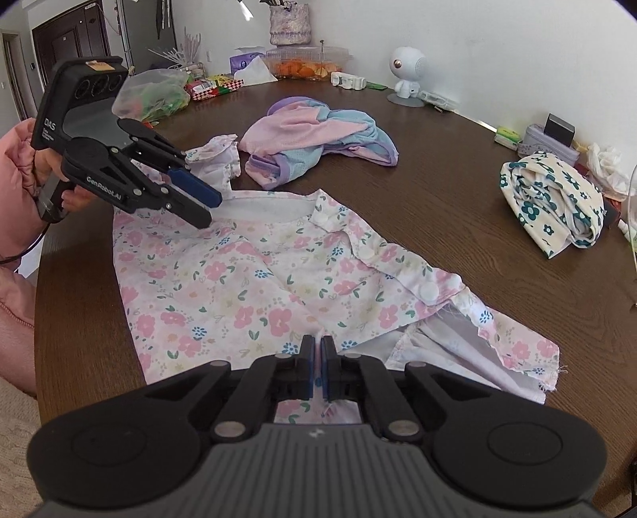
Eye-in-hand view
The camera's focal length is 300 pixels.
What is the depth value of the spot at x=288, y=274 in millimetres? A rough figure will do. It's roughly 231mm from the lens.
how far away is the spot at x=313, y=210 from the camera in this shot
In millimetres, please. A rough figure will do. Somewhere near 290mm.
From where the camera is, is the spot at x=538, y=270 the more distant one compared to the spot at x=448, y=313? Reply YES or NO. YES
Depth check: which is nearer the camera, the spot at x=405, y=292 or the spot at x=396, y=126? The spot at x=405, y=292, by the look of it.
